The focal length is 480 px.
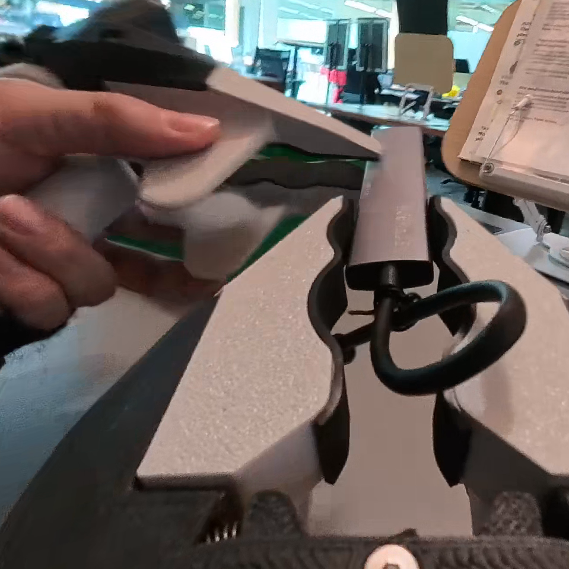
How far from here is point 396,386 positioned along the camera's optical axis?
87 mm

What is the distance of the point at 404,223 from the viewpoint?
12.6 cm

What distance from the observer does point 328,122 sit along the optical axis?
0.164m

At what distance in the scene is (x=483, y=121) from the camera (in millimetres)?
472

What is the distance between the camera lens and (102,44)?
17.5 cm

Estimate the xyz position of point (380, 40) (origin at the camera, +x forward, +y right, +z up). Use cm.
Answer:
(274.4, 59.8, 150.5)

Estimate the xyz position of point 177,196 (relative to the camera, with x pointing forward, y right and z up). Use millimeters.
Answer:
(159, -31, 29)

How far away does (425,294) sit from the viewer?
0.405 m

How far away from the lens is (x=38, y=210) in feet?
0.576

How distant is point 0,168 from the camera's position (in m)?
0.177

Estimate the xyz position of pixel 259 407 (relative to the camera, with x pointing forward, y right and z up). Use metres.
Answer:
(0.076, -0.002, -0.018)

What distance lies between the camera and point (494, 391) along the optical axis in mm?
71
